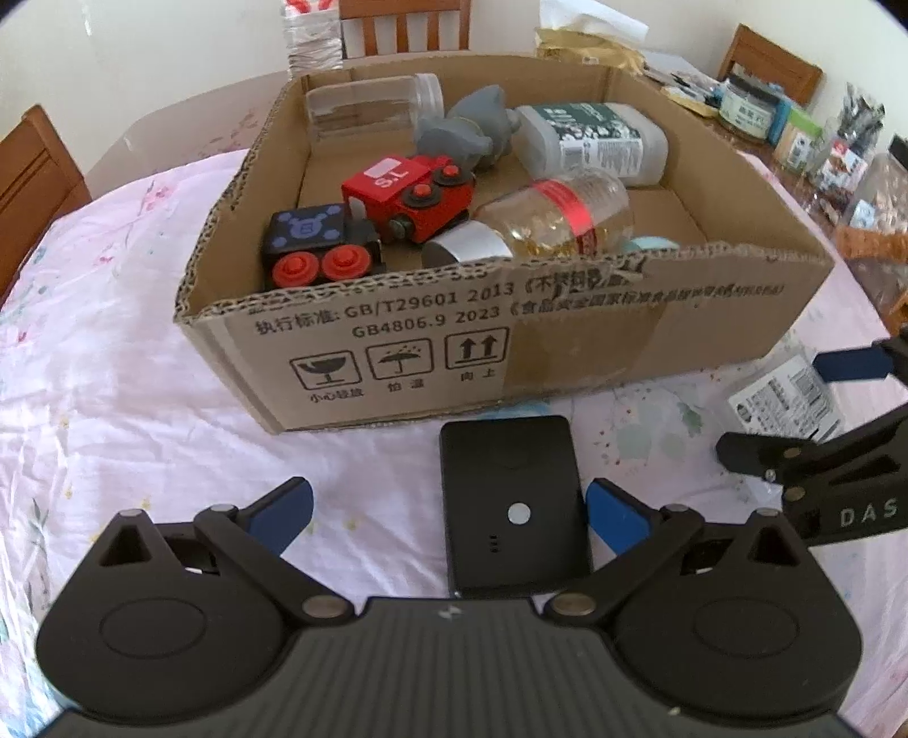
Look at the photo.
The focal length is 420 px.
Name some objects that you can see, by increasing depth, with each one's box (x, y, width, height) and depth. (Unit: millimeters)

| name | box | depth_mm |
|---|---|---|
| cardboard box | [175, 54, 656, 379] | 126 |
| black rectangular device | [440, 416, 151, 182] | 142 |
| clear bottle | [422, 168, 211, 99] | 156 |
| red toy train | [342, 156, 133, 88] | 175 |
| white bottle green label | [533, 103, 111, 75] | 202 |
| grey toy animal | [414, 85, 106, 85] | 203 |
| clear plastic jar | [306, 73, 138, 70] | 238 |
| clear plastic jar | [718, 74, 61, 69] | 332 |

